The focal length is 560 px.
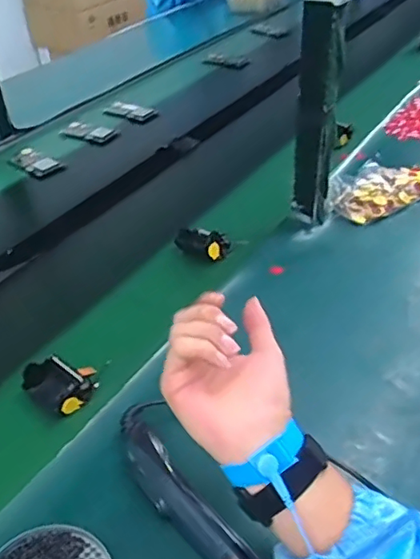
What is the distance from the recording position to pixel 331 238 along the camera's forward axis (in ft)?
2.848

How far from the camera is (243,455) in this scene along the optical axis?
39.0 centimetres

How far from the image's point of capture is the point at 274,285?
2.628 feet

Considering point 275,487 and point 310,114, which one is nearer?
point 275,487

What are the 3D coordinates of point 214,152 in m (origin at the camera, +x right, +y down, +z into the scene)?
(0.006, -0.197, 0.911)

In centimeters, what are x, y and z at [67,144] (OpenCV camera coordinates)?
(-30.1, -28.2, 121.5)

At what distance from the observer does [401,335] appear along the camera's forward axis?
27.42 inches

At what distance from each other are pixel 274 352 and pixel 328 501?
0.401 ft

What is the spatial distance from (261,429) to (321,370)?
0.957 ft

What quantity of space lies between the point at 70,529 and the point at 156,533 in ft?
0.259

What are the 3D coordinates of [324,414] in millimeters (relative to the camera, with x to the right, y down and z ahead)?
(130, 154, 626)

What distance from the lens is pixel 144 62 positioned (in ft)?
7.765

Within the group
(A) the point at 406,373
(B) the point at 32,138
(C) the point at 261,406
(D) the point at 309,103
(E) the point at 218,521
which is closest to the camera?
(C) the point at 261,406

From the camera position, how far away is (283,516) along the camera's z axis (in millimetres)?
387

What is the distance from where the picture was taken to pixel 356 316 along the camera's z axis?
74.3 centimetres

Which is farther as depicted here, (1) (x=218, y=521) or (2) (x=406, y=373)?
(2) (x=406, y=373)

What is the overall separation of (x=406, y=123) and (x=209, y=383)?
951 millimetres

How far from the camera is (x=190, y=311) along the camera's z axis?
0.440 metres

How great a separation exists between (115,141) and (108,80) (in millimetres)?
1354

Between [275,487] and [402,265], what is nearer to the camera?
[275,487]

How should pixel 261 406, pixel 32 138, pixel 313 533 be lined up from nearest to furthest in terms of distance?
pixel 313 533 < pixel 261 406 < pixel 32 138

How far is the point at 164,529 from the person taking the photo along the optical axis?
1.582 feet

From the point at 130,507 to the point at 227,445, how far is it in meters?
0.165
